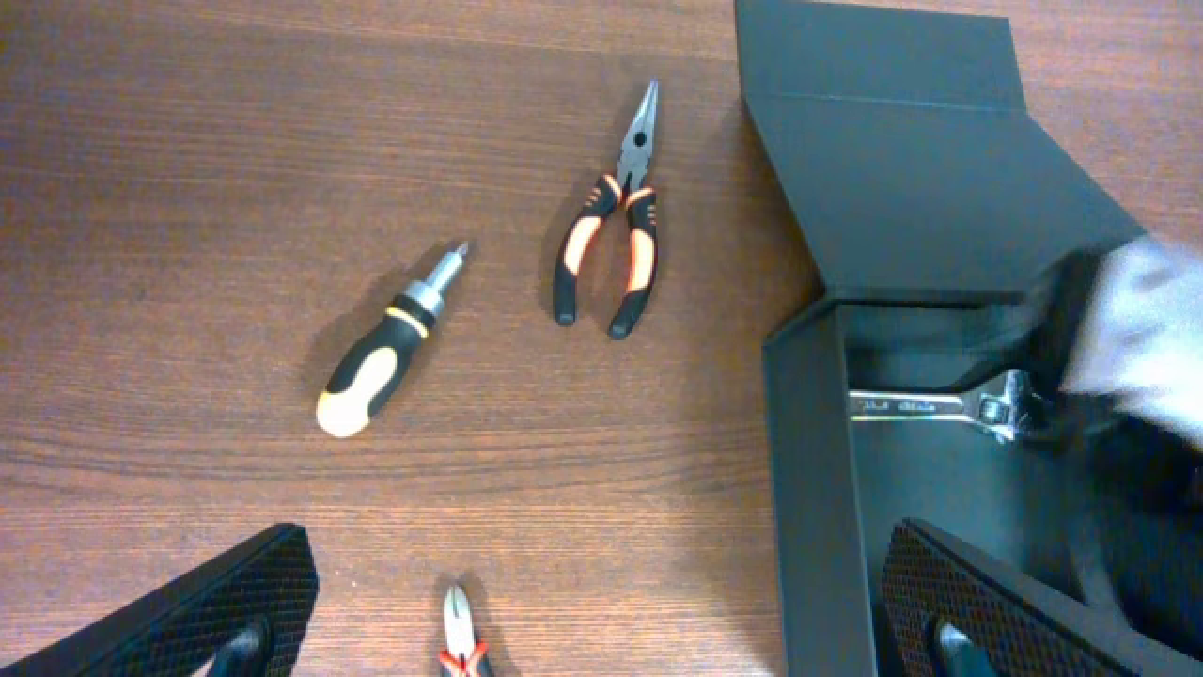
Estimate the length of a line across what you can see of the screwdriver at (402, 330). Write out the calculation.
Physical size ≈ 11.9 cm
Edges: (326, 429), (469, 245)
Size in the image = √((469 − 326)² + (429 − 245)²) = 233 px
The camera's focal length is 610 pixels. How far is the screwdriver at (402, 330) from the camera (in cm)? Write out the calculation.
Distance from the camera = focal length × physical size ÷ size in the image = 610 × 11.9 ÷ 233 = 31.2 cm
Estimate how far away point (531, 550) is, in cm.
30.8
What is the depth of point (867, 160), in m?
0.352
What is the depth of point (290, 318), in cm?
32.3
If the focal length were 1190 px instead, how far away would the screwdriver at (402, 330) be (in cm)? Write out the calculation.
Distance from the camera = focal length × physical size ÷ size in the image = 1190 × 11.9 ÷ 233 = 60.8 cm
